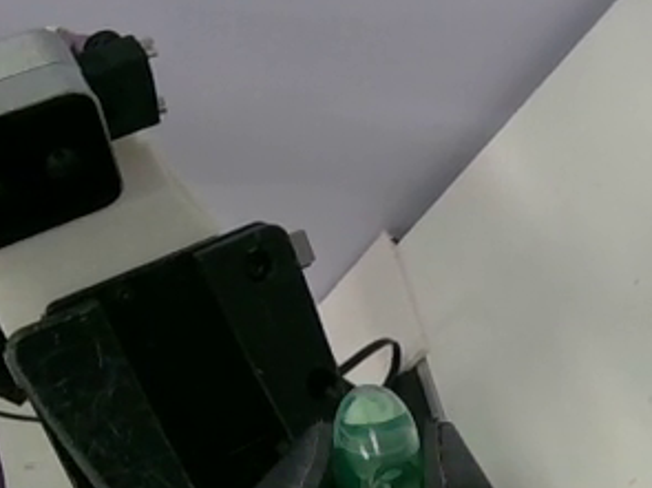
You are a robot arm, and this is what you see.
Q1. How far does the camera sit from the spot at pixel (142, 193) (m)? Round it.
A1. Approx. 0.23m.

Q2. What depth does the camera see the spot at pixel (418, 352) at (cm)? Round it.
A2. Approx. 65cm.

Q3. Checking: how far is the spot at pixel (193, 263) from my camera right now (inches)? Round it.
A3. Approx. 9in.

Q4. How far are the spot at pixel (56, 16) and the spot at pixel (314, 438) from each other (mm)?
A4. Approx. 614mm.

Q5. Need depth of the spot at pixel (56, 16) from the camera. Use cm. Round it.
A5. Approx. 68cm.

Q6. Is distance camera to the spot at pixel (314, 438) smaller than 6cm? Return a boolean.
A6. False

